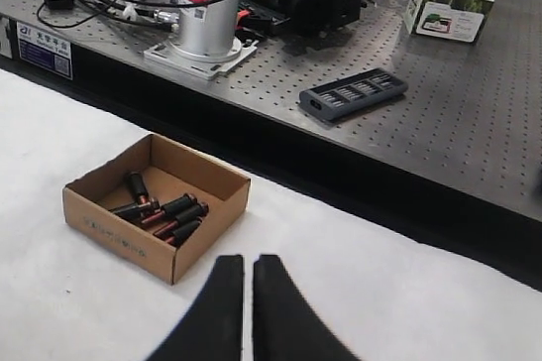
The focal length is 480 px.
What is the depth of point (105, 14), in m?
0.863
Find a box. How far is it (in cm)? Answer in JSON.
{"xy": [118, 229], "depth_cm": 49.5}
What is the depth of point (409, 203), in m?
0.664
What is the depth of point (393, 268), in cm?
55.9
